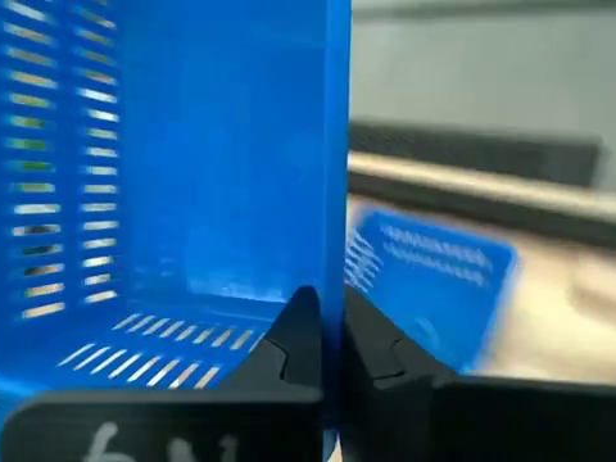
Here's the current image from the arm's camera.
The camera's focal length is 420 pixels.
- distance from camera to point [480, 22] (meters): 1.28
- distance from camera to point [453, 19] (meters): 1.32
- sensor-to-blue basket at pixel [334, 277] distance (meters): 0.09
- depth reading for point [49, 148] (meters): 0.15
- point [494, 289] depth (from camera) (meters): 0.29
